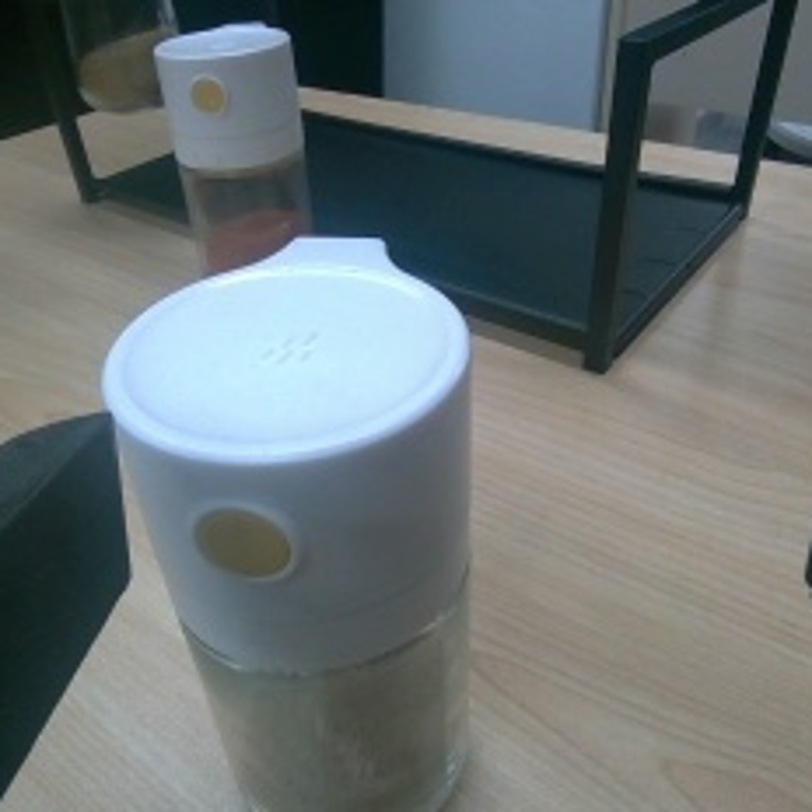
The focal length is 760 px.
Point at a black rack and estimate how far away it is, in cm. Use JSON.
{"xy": [561, 243], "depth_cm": 44.7}
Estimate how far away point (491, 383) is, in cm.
35.3
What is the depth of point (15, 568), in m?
0.07
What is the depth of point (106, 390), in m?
0.12
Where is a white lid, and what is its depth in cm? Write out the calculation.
Pixel: (225, 68)
Opposite edges: (218, 31), (247, 164)
Span in pixels = sqrt((247 - 218)^2 + (164 - 31)^2) = 136 px
Physical span: about 6.4 cm
Distance = focal length * physical span / span in pixels = 760 * 6.4 / 136 = 35.8 cm
